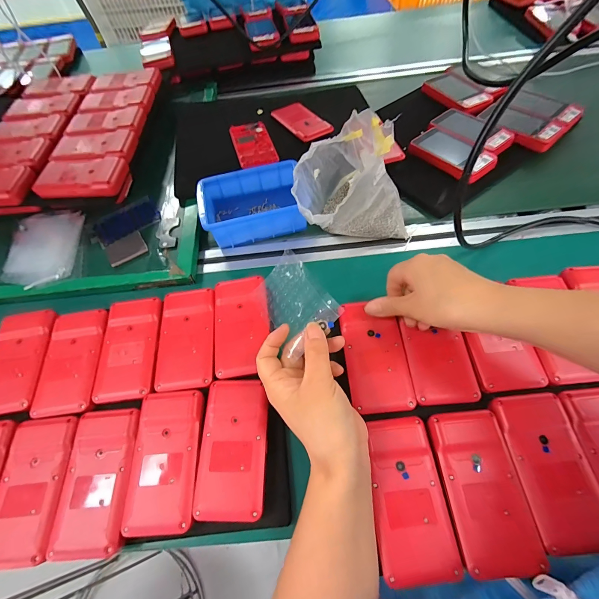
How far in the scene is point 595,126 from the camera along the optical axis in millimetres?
739

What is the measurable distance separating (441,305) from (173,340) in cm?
28.0

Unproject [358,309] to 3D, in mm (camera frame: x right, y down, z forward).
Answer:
(67, 11, 341)

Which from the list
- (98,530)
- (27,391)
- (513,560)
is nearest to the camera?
(513,560)

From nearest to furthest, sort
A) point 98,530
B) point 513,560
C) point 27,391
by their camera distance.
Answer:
point 513,560, point 98,530, point 27,391

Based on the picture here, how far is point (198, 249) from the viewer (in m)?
0.437

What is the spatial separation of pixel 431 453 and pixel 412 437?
0.020 metres

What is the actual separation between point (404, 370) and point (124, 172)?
18.41 inches

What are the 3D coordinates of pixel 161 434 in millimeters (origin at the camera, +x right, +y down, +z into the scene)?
(-135, 132, 296)

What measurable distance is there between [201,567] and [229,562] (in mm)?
76

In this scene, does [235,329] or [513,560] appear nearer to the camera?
[513,560]

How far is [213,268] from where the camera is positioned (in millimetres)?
429

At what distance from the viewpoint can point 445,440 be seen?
27.3 cm

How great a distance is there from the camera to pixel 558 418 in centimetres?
27.5

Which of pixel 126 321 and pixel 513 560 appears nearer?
pixel 513 560

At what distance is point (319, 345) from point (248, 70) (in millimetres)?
708

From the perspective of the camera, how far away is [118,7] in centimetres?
139.8

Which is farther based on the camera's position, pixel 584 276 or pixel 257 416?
pixel 584 276

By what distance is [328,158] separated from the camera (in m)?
0.399

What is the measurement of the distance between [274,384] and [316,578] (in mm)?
139

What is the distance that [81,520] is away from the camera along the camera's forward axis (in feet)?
0.870

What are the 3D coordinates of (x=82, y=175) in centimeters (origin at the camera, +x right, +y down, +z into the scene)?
(-30.3, -17.3, 43.0)

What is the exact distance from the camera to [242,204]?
474mm
